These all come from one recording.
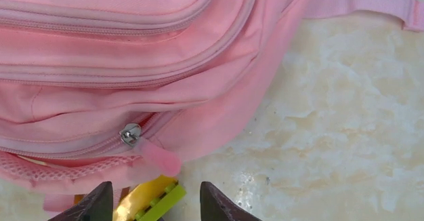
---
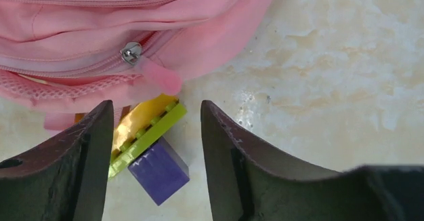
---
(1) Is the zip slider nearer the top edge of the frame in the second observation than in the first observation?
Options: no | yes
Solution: yes
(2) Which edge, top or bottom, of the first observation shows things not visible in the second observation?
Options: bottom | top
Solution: top
